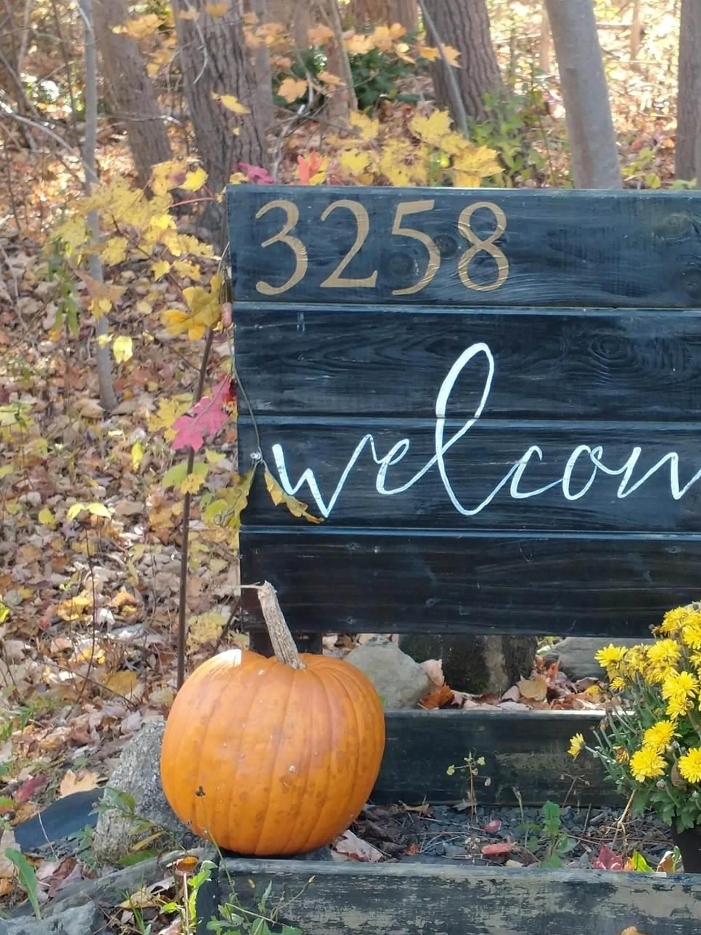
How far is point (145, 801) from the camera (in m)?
3.564
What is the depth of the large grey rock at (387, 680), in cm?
409.8
